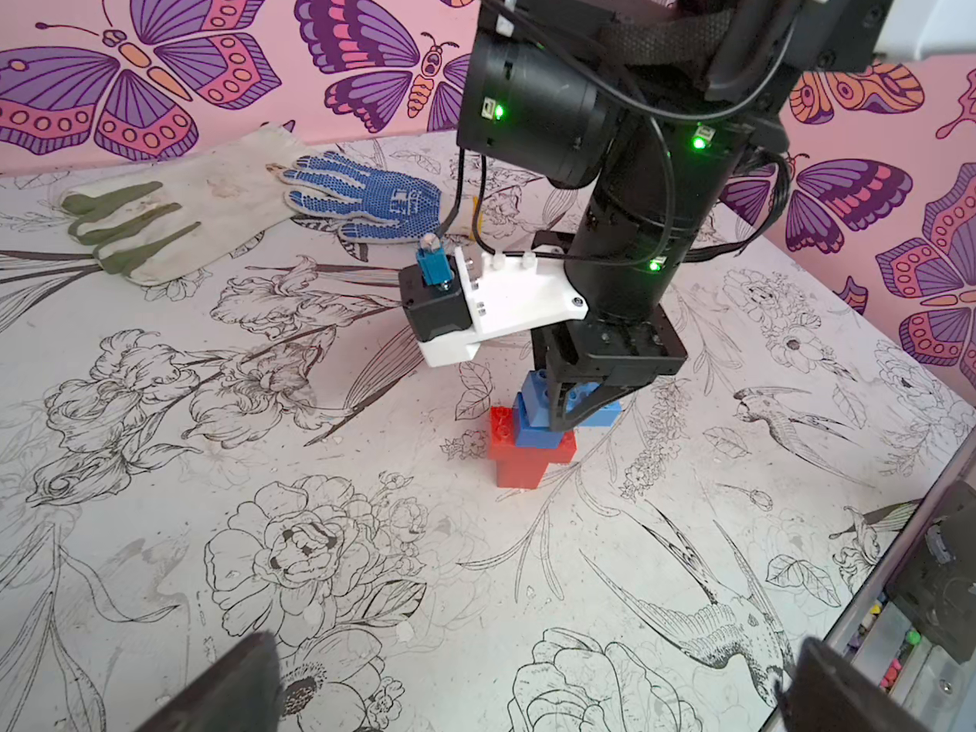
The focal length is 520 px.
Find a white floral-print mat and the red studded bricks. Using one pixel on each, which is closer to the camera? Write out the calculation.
White floral-print mat: at (141, 559), depth: about 31.6 cm
Red studded bricks: at (525, 456), depth: about 38.2 cm
Depths: 31.6 < 38.2
Closer: white floral-print mat
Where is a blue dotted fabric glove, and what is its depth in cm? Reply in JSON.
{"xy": [373, 198], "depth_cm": 59.2}
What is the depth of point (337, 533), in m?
0.356
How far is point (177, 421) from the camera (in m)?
0.376
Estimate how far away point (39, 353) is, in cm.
38.0
